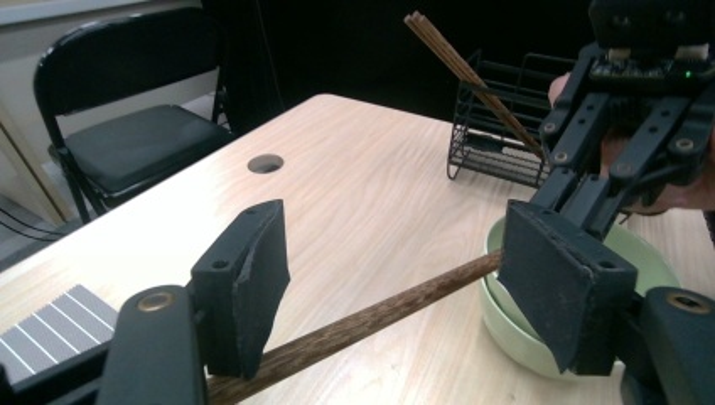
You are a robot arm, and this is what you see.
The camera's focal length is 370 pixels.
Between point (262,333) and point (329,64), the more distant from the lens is point (329,64).
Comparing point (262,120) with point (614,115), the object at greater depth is point (262,120).
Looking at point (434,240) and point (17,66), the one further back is point (17,66).
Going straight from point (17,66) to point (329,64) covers 972 millimeters.
